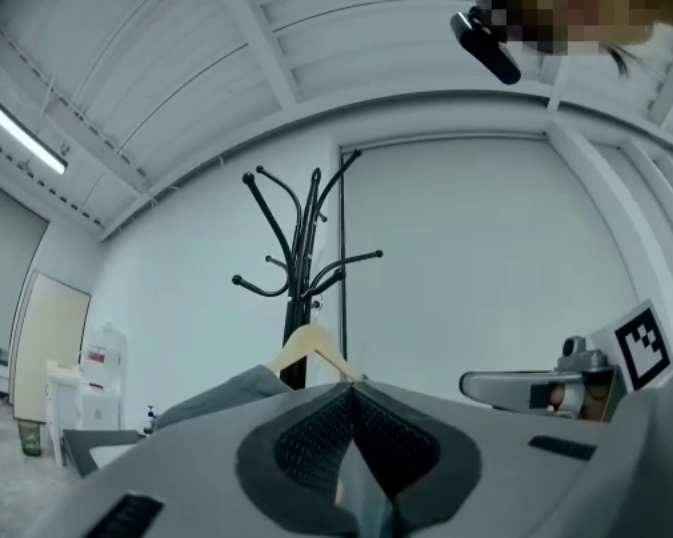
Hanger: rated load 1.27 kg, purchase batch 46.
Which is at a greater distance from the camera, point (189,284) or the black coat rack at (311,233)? Point (189,284)
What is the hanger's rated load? 1.27 kg
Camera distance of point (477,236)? 80.8 cm
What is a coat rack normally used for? It is used for hanging up coats, hats and bags.
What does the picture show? A wide-angle view from a gripper in a white-walled room, with a black coat rack, a light wooden hanger with grey fabric near it, and a black-and-white square marker on the right.
